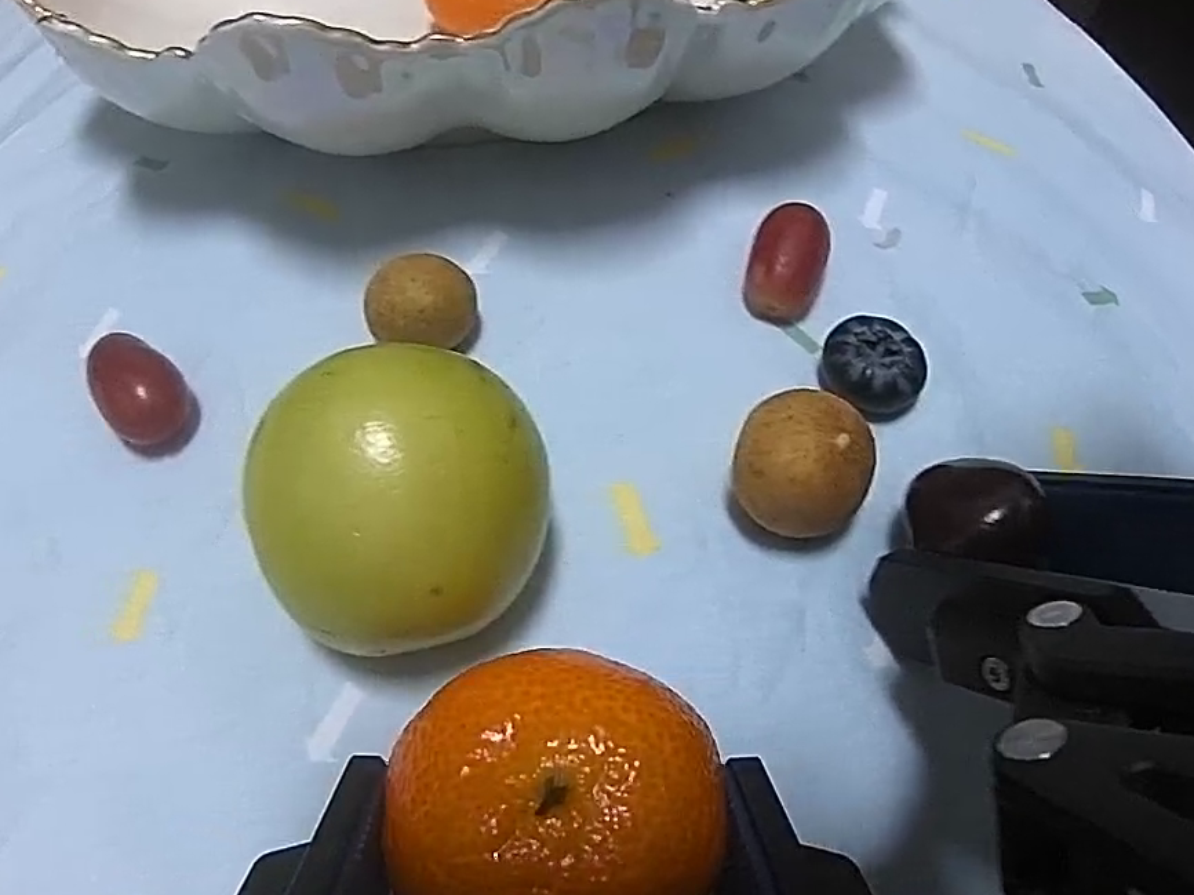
Check whether the width of the green apple at 397,469 is under 0.02 meters.
No
What's the depth of the green apple at 397,469 in this frame in meters?
0.114 meters
